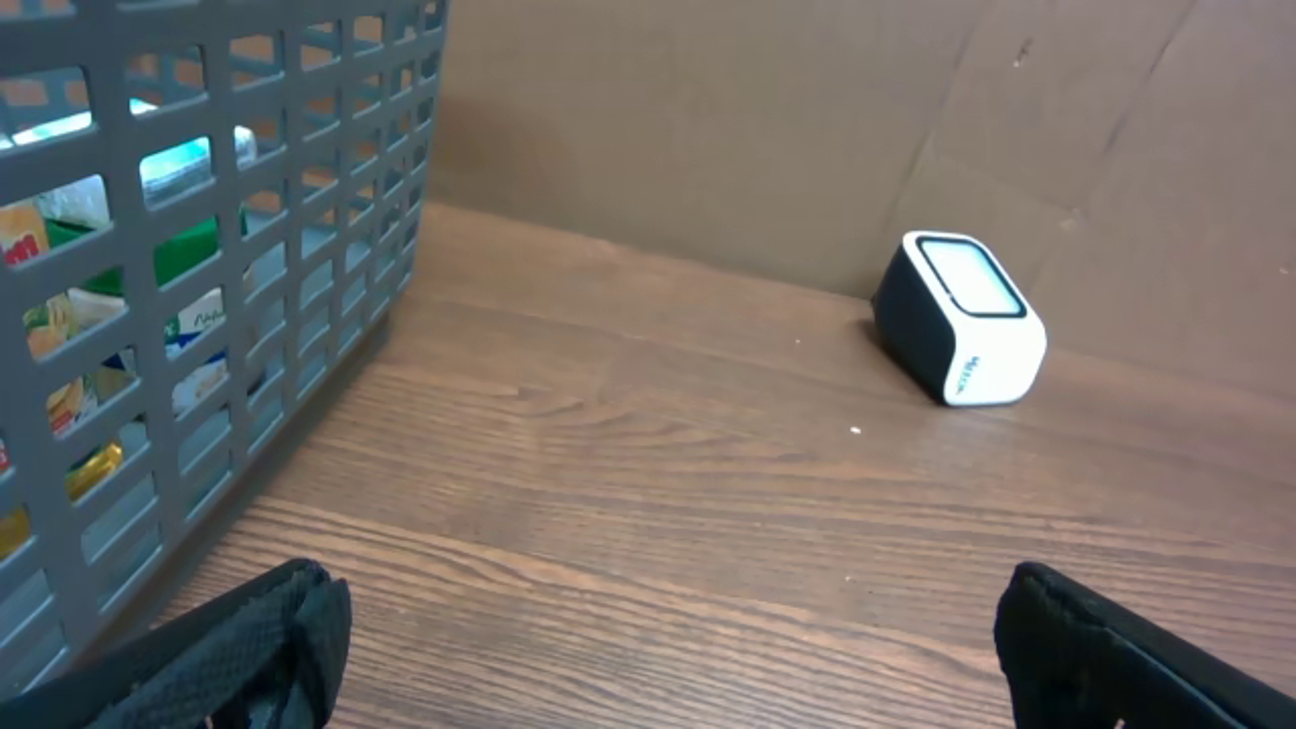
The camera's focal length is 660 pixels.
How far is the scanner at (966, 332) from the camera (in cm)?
49.1
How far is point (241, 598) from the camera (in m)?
0.079
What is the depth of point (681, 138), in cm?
57.0
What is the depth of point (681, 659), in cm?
26.7
